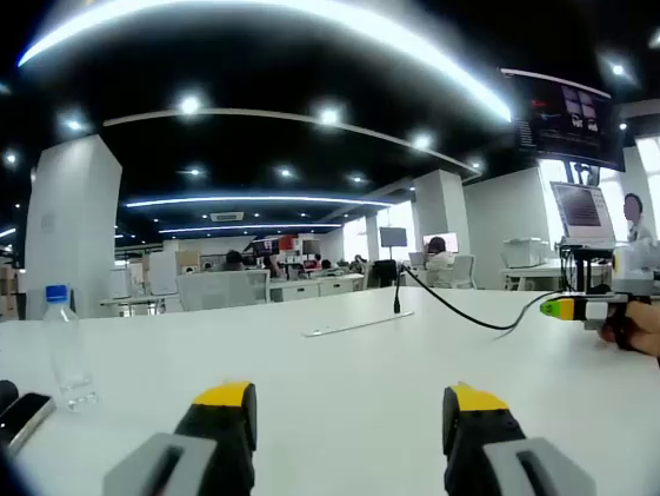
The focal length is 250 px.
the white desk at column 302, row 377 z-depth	29.3 centimeters
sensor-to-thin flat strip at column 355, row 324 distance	55.8 centimeters
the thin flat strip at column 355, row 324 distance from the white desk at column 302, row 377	28.3 centimeters
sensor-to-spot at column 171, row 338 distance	48.6 centimeters
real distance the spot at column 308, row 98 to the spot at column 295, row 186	282.0 centimeters
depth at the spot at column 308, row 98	261.6 centimeters
